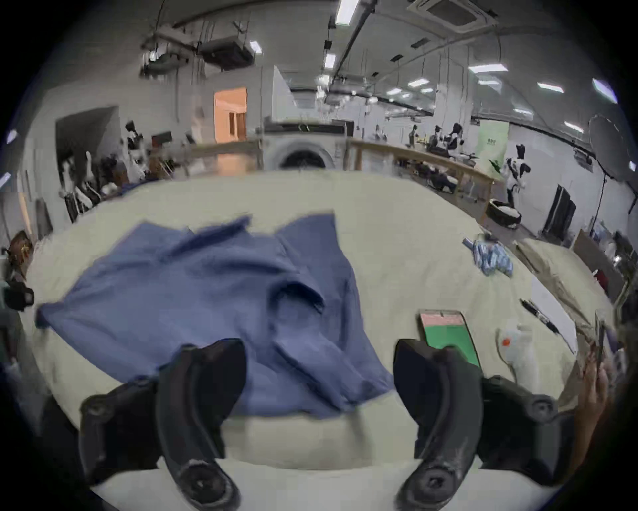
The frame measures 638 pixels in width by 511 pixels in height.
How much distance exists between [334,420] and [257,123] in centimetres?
666.0

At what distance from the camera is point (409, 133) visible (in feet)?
17.360

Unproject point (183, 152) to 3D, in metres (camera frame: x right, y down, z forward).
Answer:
(-1.113, -0.844, 1.141)

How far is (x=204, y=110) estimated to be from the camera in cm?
418.5

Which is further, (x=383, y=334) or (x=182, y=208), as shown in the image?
(x=182, y=208)

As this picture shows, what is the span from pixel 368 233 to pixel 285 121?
1182 millimetres

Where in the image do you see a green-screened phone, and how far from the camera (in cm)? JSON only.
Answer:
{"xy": [448, 335], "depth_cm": 19.1}

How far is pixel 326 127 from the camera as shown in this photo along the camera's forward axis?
3.656ft

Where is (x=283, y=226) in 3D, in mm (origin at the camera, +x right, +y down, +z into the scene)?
(-71, -59, 377)

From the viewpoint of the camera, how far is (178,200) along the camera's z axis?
1.833ft

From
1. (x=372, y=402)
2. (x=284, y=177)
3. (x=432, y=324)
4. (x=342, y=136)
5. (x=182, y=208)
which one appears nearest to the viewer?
(x=372, y=402)

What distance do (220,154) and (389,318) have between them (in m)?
1.651

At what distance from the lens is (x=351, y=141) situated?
45.60 inches

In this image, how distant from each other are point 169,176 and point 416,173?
635.6 centimetres

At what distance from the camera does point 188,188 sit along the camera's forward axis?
703 mm

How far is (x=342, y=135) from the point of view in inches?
45.37

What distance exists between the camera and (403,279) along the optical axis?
0.939 ft

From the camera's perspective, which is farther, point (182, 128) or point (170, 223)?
point (182, 128)

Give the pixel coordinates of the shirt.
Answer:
[207,305]
